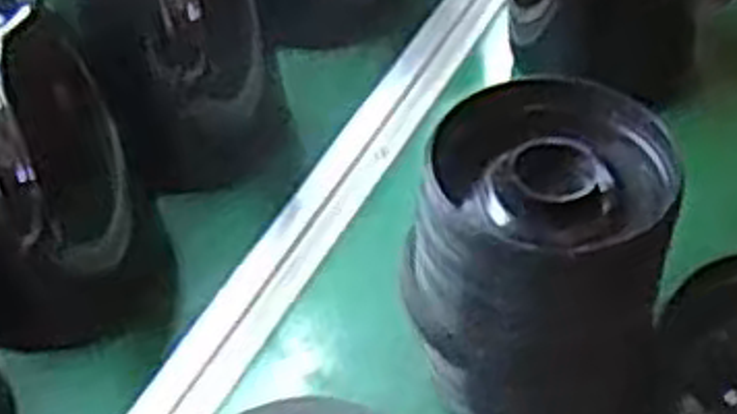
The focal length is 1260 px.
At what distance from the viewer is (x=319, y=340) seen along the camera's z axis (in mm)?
744

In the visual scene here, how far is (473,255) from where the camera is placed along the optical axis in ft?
1.95

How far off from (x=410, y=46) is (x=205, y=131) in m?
0.18

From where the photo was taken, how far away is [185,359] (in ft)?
2.41

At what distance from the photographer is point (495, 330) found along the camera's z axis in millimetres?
614

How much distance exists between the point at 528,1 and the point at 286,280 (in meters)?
0.25

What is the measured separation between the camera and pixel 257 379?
72.8cm

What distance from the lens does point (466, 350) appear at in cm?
62.2

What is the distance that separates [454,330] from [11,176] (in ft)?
0.73

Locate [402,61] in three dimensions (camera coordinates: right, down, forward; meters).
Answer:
(0.025, -0.103, 0.902)

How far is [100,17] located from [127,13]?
0.052 ft

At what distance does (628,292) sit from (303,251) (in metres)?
0.23

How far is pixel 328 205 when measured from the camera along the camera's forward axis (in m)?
0.81

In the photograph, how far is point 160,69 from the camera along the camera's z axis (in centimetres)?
80.0

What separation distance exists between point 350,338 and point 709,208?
0.30 metres

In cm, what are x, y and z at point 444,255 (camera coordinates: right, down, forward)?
(3.6, 2.3, 60.0)

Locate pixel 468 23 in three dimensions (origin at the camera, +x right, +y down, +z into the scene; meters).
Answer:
(0.073, -0.133, 0.916)

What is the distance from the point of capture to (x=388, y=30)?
94.1 cm
